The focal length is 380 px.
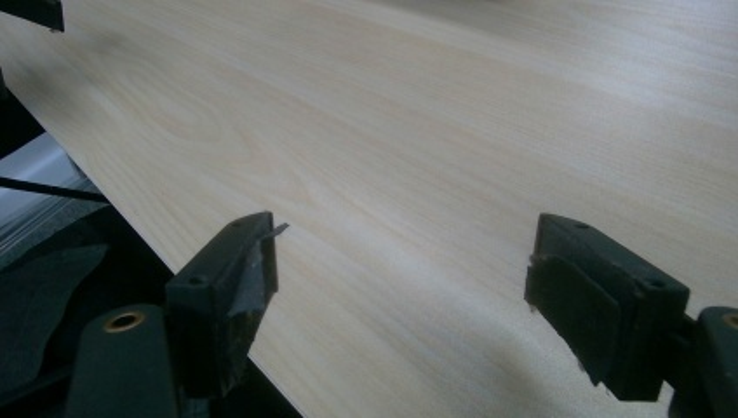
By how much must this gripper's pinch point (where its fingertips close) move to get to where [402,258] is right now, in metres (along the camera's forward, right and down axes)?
(0.039, 0.005, 0.013)

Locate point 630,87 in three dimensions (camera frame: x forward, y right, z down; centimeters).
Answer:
(17.7, 12.4, -5.7)

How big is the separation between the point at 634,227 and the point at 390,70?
0.474ft

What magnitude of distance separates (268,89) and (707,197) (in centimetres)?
21.8

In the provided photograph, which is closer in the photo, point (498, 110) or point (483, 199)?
point (483, 199)

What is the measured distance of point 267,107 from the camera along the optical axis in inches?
8.65

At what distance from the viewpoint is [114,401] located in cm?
5.0

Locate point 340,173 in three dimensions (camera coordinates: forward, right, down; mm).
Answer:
(182, -13, -17)

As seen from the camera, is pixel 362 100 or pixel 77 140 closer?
pixel 362 100

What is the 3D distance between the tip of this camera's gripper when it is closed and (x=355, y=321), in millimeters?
47

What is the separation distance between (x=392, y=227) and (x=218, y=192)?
0.092 metres

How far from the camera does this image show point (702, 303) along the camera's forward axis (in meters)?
0.122

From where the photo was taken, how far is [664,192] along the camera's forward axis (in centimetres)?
14.5

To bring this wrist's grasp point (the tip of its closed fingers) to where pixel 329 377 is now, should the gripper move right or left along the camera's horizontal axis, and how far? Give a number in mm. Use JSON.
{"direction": "left", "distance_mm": 22}

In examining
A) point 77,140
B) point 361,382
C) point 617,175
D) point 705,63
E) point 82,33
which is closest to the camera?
point 361,382

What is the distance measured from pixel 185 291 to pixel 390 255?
0.097 meters

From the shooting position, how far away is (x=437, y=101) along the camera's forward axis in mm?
196

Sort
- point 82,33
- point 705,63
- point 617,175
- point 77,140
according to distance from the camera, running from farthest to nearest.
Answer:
point 82,33
point 77,140
point 705,63
point 617,175

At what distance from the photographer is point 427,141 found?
182mm

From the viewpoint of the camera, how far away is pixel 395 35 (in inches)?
9.25

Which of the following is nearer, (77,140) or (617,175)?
(617,175)

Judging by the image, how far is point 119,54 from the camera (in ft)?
0.953

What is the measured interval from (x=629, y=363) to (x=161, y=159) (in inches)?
8.89

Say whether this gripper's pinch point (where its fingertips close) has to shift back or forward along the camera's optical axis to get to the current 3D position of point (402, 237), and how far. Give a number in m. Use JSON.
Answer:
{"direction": "forward", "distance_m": 0.044}

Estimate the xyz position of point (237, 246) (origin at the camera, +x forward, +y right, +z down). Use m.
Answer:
(0.078, -0.027, 0.008)

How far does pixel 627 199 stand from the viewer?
0.147 m

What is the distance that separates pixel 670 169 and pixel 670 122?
0.027m
